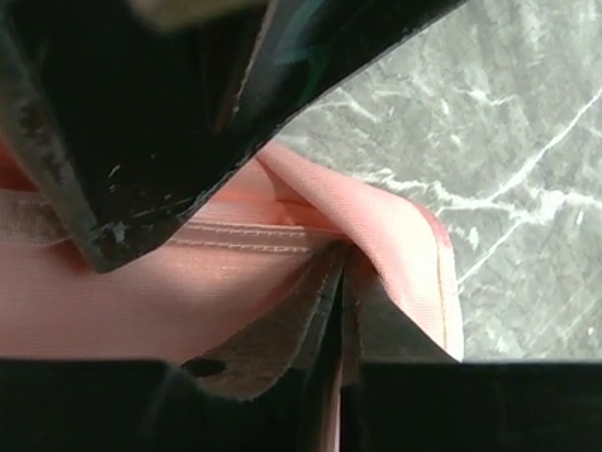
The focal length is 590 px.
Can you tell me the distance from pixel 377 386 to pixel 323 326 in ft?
0.203

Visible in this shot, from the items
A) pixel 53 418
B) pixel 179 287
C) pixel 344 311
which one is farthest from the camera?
pixel 179 287

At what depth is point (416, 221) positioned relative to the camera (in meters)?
0.170

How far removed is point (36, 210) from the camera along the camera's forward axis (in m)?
0.107

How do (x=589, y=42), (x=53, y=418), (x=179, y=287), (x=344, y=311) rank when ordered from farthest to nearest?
1. (x=589, y=42)
2. (x=179, y=287)
3. (x=344, y=311)
4. (x=53, y=418)

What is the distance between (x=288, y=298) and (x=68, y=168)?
1.91 inches

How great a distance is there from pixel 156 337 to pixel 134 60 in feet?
0.257

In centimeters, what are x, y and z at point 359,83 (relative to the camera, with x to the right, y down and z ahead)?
(1.5, -3.6, 14.8)

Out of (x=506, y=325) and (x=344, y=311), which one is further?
(x=506, y=325)

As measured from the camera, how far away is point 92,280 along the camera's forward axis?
0.117 meters

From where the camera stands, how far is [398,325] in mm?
93

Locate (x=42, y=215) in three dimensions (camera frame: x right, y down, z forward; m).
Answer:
(-0.045, -0.002, 0.108)

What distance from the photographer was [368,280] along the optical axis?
0.117 m

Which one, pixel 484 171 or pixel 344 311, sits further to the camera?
pixel 484 171

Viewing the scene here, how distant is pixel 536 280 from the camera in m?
0.241

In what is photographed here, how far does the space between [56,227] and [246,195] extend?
0.039 metres

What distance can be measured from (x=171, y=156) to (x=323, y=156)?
6.8cm

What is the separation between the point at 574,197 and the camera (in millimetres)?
245

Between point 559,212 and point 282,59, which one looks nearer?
point 282,59

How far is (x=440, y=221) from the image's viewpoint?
18.3 cm

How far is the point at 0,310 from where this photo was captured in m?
0.109

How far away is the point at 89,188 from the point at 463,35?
0.423ft

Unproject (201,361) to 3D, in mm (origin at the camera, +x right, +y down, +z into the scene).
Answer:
(-13, 18, 81)
